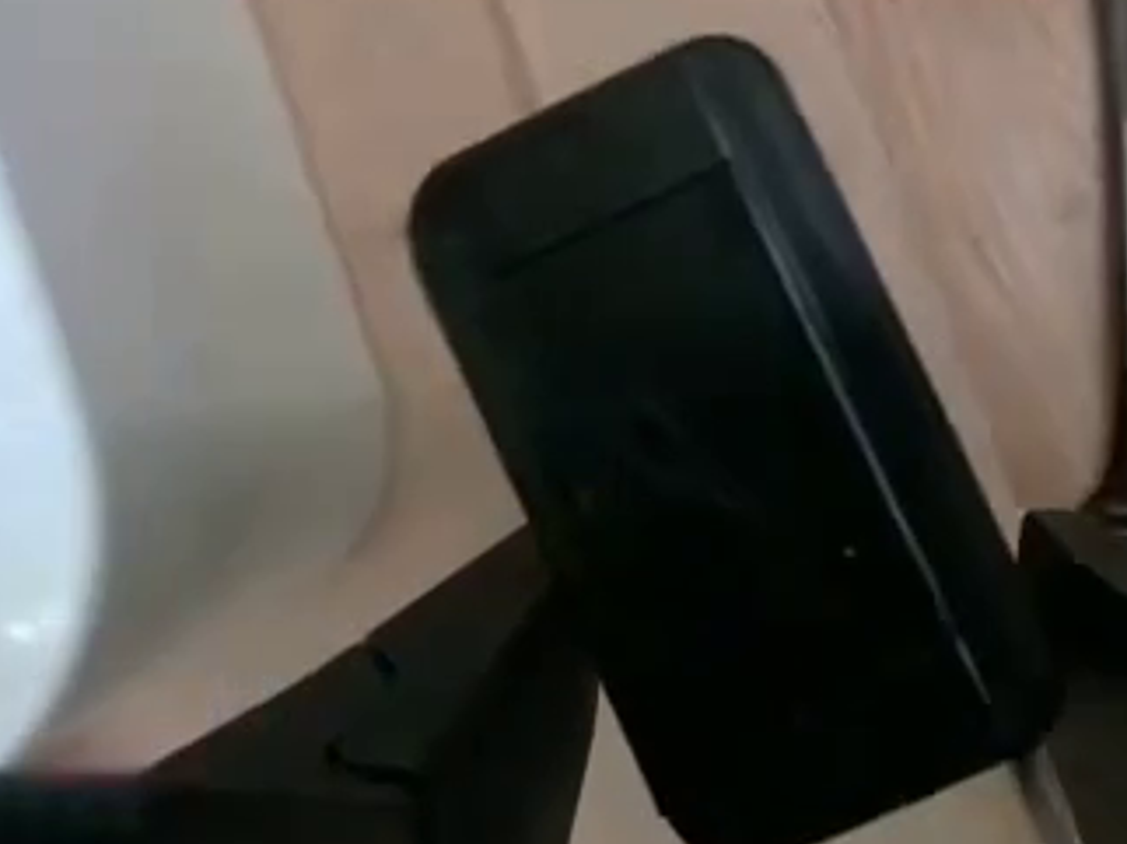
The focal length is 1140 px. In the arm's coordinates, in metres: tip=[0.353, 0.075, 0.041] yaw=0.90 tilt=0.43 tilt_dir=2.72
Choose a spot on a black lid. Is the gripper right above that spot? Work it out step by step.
Black lid: at (712, 439)
Going straight down, the gripper lands at: (820, 548)
Offset right in the image ≈ -0.007 m
Offset up in the image ≈ 0.011 m
Image right, in the arm's axes = (cos(yaw), sin(yaw)) = (cos(0.90), sin(0.90)) = (0.622, 0.783)
Image up, in the arm's axes = (-sin(yaw), cos(yaw)) = (-0.783, 0.622)
Move = offset right · image right + offset up · image up = -0.007 · (0.622, 0.783) + 0.011 · (-0.783, 0.622) = (-0.013, 0.001) m
New position = tip + move = (0.353, 0.075) + (-0.013, 0.001) = (0.340, 0.076) m
Distance to move = √((-0.013)² + 0.001²) = 0.013 m
Lined up (within 0.02 m)? 0.013 < 0.02, so yes
